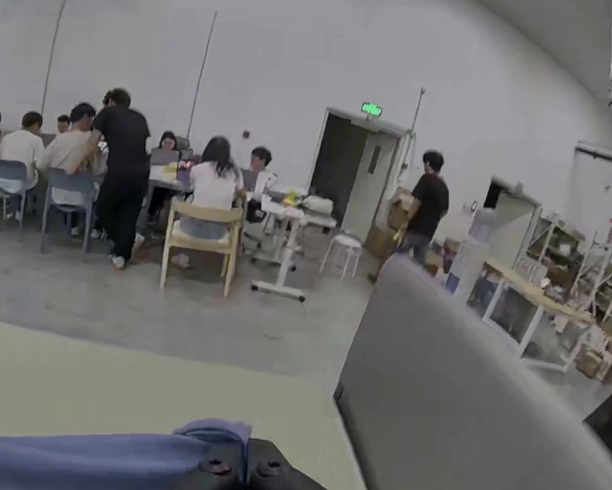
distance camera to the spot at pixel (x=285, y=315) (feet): 8.8
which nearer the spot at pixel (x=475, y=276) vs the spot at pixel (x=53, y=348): spot at pixel (x=53, y=348)
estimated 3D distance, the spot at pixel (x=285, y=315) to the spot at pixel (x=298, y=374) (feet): 2.5
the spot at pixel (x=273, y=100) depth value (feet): 17.2
